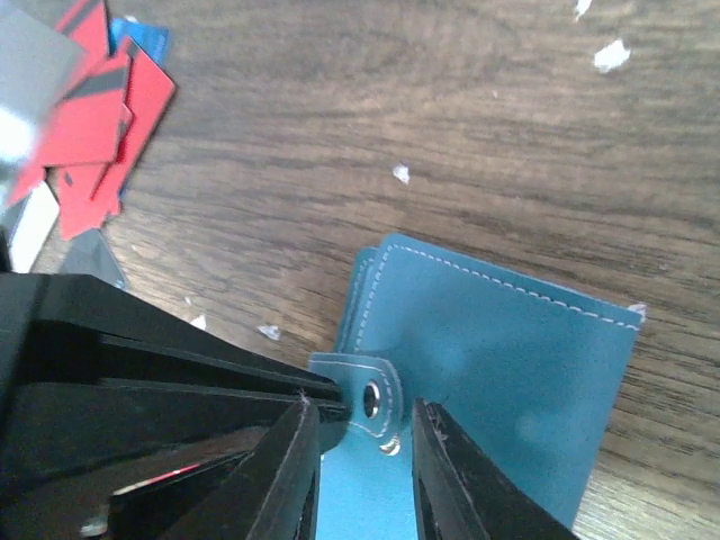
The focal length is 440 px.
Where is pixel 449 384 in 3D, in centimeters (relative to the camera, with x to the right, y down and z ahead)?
(2.2, 2.8, 10.6)

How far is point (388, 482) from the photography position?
0.115m

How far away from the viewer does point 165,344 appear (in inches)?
4.08

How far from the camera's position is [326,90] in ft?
0.517

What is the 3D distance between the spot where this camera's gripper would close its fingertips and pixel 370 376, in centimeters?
2.6

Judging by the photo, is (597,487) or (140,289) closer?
(597,487)

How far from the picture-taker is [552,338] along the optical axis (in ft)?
0.310

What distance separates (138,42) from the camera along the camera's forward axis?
0.715 feet

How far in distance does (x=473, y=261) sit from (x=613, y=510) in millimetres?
70

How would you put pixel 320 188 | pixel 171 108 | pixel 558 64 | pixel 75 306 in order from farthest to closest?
pixel 171 108 > pixel 320 188 > pixel 558 64 > pixel 75 306

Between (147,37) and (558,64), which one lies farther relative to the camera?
(147,37)

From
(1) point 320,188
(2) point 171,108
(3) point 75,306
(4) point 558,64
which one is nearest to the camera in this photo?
(3) point 75,306

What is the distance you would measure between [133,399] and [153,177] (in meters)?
0.147

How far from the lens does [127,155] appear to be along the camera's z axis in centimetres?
21.5

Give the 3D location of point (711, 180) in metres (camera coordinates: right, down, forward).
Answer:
(0.082, -0.021, 0.100)

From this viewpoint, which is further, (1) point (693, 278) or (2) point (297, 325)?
(2) point (297, 325)

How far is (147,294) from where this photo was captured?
203mm

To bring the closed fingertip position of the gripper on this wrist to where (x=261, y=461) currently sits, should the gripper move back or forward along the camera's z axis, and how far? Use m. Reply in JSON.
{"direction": "back", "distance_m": 0.029}

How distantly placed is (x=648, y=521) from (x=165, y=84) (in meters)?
0.238

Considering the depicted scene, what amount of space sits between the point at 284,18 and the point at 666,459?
0.616 feet

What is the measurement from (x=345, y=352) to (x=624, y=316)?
74mm

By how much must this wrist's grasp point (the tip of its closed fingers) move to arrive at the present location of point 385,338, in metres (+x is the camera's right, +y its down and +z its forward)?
(0.006, -0.016, 0.026)

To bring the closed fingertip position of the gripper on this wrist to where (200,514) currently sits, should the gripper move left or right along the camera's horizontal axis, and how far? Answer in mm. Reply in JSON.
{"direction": "left", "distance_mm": 21}

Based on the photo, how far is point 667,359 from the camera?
0.336ft

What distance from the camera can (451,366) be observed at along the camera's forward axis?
107 mm

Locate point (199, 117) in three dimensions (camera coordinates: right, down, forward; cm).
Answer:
(-6.9, -6.7, 19.2)

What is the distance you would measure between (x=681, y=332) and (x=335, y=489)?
0.099 m
